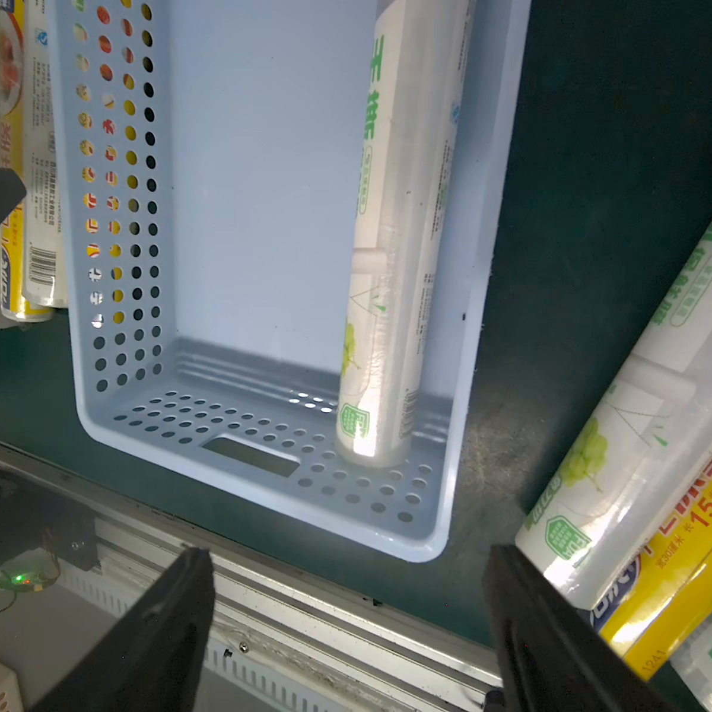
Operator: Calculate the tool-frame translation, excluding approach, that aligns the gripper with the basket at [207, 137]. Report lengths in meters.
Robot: left: 0.097 meters, up: 0.088 meters
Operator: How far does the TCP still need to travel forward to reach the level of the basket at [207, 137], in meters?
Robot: ~0.254 meters
